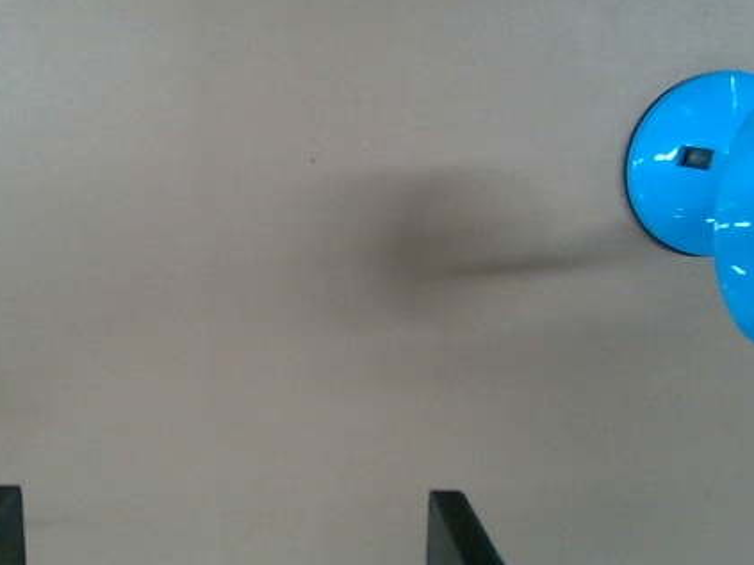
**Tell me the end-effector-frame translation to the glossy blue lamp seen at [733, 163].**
right by 0.211 meters / up by 0.083 meters / forward by 0.143 meters

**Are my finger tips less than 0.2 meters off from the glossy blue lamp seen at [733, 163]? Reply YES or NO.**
NO

